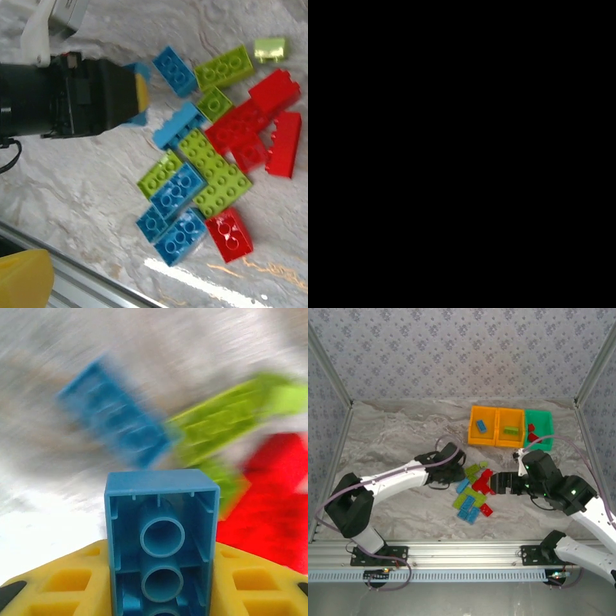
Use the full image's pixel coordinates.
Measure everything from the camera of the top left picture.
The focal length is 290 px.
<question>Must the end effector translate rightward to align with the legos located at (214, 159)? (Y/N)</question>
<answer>Y.</answer>
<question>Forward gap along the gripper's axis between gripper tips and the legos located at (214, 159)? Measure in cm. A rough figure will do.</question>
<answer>22 cm.</answer>
